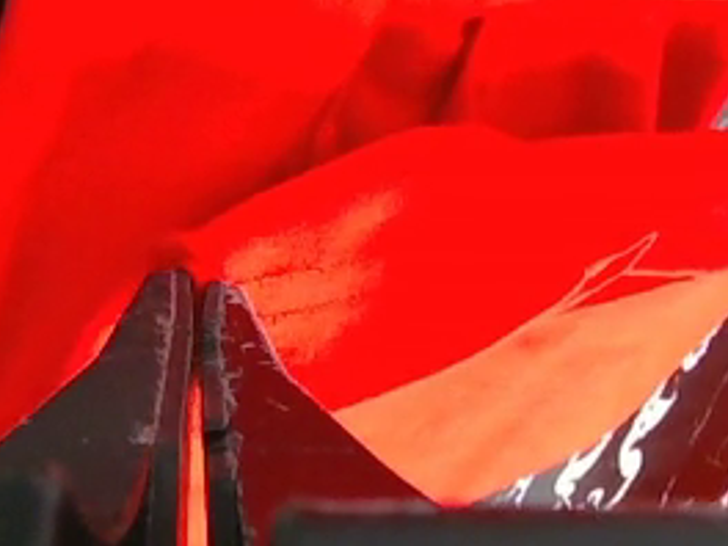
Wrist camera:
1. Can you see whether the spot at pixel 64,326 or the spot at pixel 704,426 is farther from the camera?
The spot at pixel 704,426.
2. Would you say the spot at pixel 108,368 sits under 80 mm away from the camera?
No.
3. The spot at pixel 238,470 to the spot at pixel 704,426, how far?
About 479 mm.
